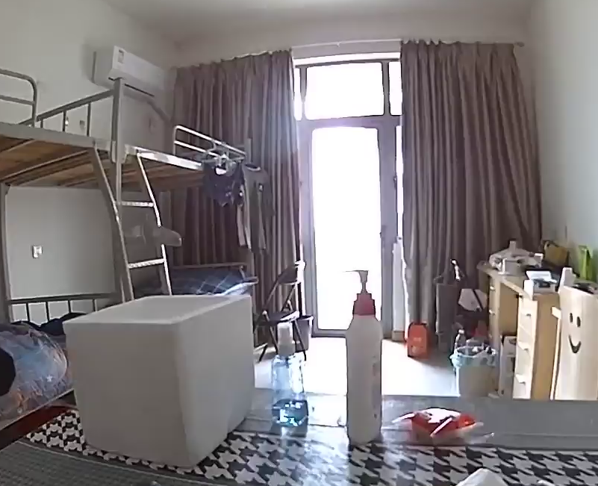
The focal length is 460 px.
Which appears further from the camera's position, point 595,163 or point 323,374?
point 323,374

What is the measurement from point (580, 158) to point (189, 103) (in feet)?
11.227

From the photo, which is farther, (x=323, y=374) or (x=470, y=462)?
(x=323, y=374)

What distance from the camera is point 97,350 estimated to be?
45.6 centimetres

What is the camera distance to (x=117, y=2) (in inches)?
130.99

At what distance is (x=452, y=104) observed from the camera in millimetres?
3702

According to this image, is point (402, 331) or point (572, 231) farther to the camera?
point (402, 331)

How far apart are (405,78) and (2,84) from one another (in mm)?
3125

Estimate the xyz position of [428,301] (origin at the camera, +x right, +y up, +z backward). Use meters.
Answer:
(1.077, -0.467, -3.711)

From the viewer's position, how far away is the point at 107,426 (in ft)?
1.513

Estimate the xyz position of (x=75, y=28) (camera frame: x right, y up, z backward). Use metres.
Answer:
(-1.722, 1.781, -3.003)

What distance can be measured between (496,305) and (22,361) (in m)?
2.525

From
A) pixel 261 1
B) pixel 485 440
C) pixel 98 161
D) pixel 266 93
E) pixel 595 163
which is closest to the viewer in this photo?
pixel 485 440

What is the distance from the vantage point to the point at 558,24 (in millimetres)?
2646

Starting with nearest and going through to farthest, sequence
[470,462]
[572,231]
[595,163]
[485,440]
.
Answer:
1. [470,462]
2. [485,440]
3. [595,163]
4. [572,231]

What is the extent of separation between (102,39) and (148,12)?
0.534 meters

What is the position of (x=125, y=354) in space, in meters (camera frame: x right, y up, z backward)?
(-0.182, -0.106, -0.441)

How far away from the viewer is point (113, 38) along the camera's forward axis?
3.457 metres

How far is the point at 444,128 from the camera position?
372.6 cm

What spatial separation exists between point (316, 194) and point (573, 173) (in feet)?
7.280

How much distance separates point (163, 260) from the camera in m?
2.250

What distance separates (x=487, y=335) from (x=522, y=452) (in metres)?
2.633

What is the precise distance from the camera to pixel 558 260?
106.47 inches
